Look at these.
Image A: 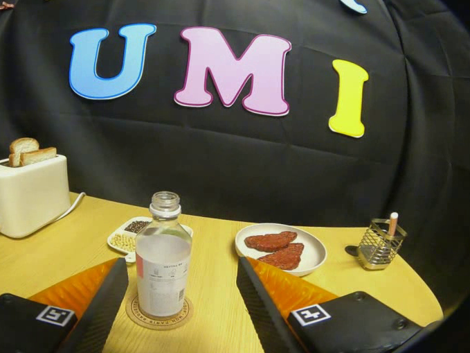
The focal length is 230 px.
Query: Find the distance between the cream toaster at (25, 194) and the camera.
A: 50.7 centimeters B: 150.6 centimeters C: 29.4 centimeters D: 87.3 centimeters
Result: C
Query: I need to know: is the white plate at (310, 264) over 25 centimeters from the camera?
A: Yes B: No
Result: A
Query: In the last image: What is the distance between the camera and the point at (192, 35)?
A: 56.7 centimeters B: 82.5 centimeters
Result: A
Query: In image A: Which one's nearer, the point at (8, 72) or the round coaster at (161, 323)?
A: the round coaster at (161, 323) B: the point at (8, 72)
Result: A
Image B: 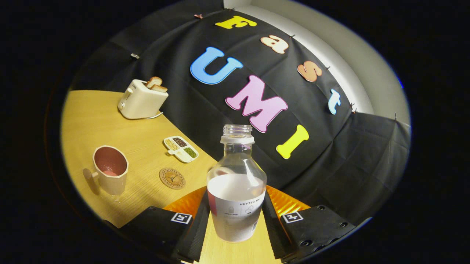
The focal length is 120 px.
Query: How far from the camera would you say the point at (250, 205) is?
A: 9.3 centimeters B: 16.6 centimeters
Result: A
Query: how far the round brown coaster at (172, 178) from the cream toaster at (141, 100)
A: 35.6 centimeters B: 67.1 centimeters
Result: A
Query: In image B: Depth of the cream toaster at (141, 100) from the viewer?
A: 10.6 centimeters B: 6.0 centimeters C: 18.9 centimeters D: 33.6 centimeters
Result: D
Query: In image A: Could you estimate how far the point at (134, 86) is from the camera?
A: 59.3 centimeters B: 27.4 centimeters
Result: A
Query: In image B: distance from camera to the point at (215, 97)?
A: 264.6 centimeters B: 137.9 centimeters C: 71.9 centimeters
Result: C
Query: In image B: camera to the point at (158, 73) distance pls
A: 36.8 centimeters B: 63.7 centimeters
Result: B
